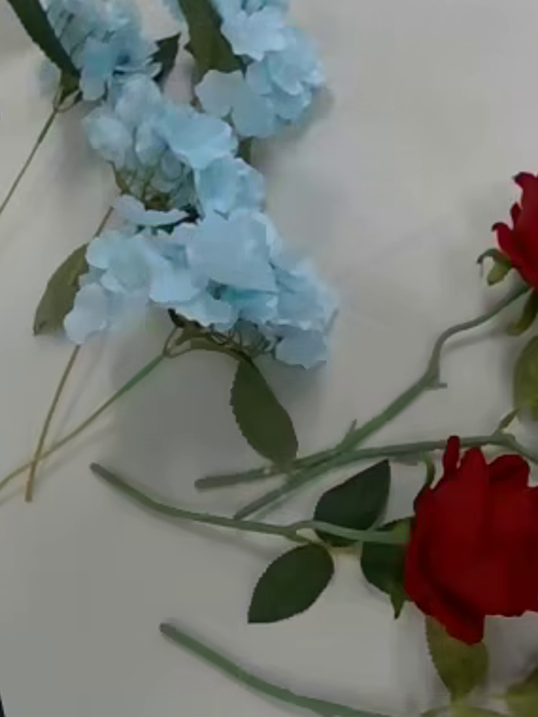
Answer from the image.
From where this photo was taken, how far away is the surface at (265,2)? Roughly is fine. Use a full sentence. The surface at (265,2) has a depth from the camera of 0.55 m.
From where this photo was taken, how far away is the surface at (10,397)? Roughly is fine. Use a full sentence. The surface at (10,397) has a depth from the camera of 0.58 m.
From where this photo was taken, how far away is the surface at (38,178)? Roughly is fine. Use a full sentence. The surface at (38,178) has a depth from the camera of 0.69 m.
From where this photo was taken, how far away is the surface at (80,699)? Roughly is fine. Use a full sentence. The surface at (80,699) has a depth from the camera of 0.45 m.
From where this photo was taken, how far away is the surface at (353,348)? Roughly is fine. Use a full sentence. The surface at (353,348) has a depth from the camera of 0.47 m.
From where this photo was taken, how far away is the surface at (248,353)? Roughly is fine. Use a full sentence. The surface at (248,353) has a depth from the camera of 0.50 m.
